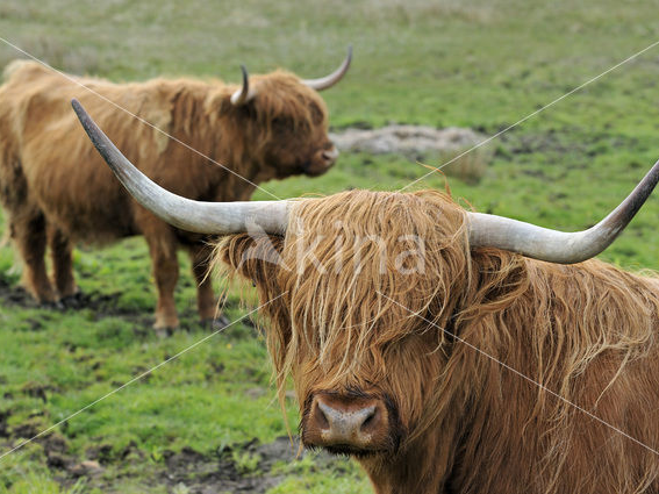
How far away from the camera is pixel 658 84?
1460 centimetres

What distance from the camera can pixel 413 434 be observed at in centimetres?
258

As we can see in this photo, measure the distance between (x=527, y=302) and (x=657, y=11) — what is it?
19923 millimetres

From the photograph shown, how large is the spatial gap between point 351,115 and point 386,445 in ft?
35.6

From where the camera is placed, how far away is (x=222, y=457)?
15.4 feet

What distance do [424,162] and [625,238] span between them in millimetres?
3174

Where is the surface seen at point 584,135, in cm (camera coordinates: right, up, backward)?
(380, 167, -1201)

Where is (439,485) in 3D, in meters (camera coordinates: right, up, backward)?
(0.38, -0.81, -2.74)

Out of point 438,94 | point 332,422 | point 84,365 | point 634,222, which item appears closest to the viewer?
point 332,422

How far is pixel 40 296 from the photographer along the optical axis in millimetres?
7115

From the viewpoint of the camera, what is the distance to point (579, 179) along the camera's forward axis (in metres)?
10.1

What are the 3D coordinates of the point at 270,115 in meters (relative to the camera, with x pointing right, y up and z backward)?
(-0.50, 1.11, -6.82)

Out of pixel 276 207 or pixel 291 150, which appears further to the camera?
pixel 291 150

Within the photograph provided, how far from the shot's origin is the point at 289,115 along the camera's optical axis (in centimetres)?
688

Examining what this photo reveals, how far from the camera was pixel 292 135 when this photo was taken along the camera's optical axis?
6966mm

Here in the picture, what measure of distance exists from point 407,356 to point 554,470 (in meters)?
0.62

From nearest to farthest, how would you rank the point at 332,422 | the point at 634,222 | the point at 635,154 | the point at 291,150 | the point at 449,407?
the point at 332,422 → the point at 449,407 → the point at 291,150 → the point at 634,222 → the point at 635,154

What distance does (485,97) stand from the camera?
46.0 feet

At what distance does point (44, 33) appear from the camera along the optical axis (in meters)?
17.5

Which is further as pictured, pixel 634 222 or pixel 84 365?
pixel 634 222

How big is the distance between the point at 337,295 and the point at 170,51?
15177mm

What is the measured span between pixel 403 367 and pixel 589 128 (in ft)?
35.3
